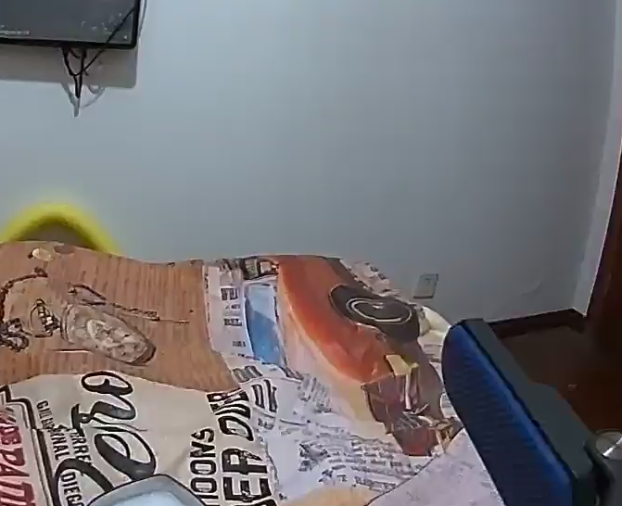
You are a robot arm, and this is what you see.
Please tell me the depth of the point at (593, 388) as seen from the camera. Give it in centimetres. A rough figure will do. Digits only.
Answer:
186
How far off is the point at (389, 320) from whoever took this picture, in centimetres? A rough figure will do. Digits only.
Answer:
91
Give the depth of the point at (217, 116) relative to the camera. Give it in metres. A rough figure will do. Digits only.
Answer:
1.52
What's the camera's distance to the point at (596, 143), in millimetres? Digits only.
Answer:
2124
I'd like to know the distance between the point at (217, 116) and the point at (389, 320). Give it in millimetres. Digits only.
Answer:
872
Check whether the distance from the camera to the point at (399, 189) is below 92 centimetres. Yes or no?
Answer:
No
